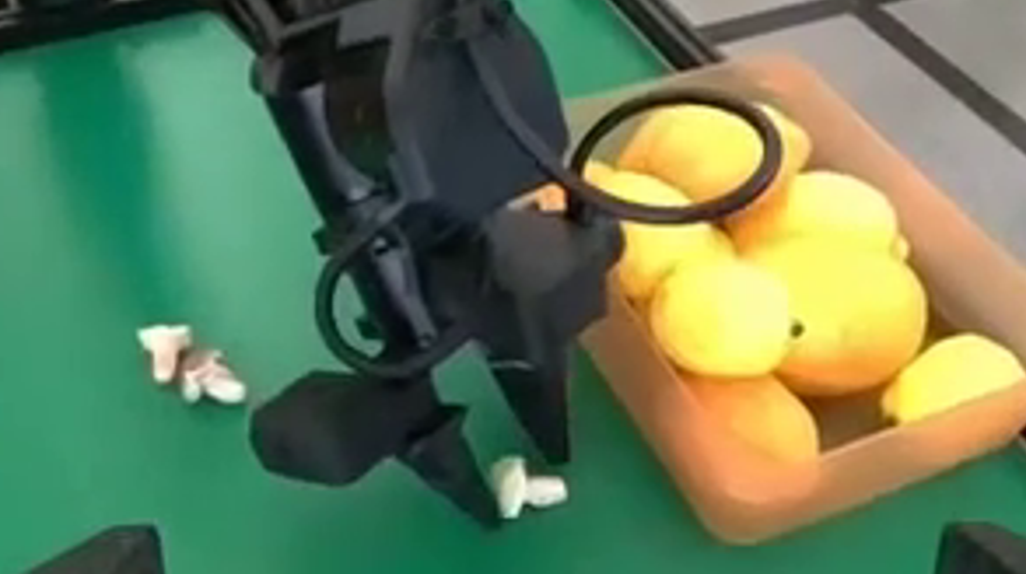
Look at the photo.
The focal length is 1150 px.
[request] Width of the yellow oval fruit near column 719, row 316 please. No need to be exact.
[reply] 6cm
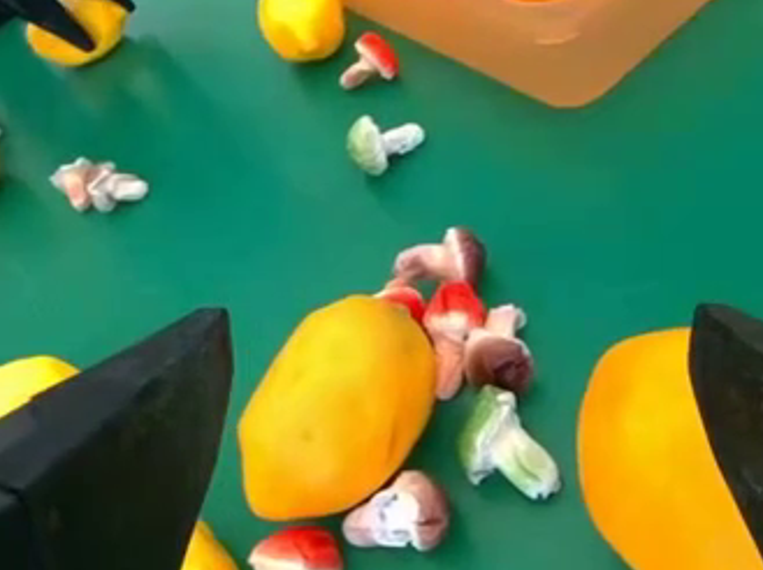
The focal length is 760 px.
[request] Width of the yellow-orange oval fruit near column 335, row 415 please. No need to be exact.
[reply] 5cm
